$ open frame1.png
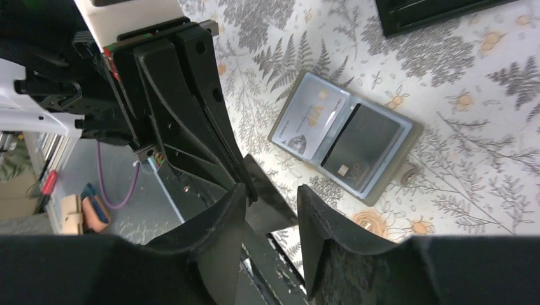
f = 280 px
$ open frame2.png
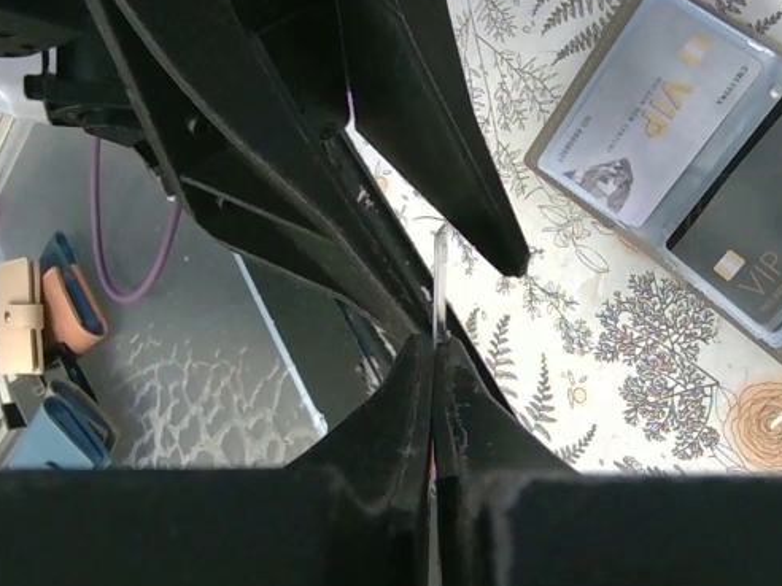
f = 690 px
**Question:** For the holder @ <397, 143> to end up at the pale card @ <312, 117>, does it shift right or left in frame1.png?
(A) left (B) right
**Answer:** (A) left

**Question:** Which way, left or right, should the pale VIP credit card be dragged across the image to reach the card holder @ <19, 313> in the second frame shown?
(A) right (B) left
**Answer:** (B) left

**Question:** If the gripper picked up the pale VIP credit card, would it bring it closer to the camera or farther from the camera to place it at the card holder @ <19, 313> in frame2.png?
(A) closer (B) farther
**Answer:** (B) farther

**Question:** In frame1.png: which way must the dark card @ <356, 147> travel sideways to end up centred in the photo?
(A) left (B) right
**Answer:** (A) left

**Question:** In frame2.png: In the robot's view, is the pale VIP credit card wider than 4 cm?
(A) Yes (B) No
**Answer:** (A) Yes

